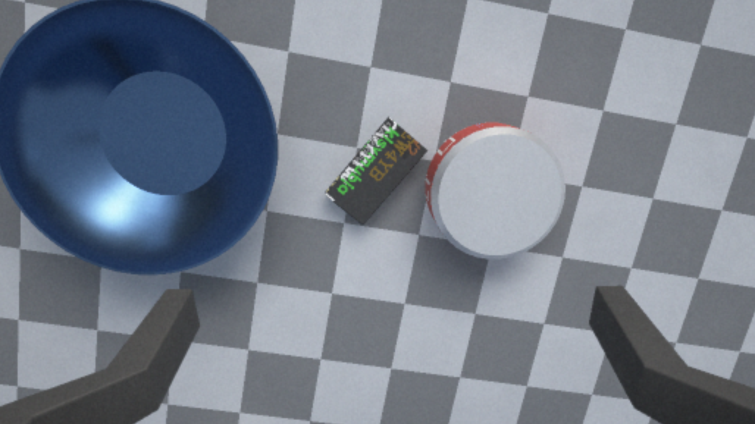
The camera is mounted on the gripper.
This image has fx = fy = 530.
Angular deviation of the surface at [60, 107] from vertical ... 50°
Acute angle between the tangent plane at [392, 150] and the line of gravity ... 90°
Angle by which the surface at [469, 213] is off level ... 0°
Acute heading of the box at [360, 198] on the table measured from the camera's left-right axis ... 50°
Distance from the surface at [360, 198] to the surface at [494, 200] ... 8.5 cm
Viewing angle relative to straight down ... 15°
